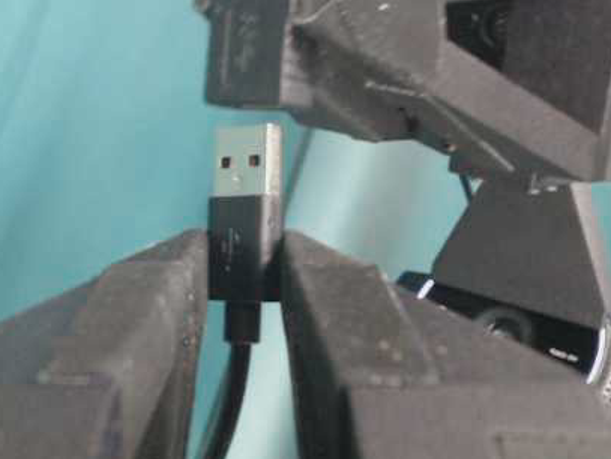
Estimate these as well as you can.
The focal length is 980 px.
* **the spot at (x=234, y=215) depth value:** 6 in
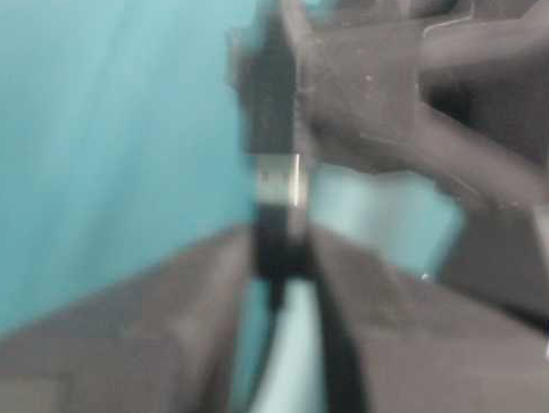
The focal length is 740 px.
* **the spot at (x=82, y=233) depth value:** 14 in
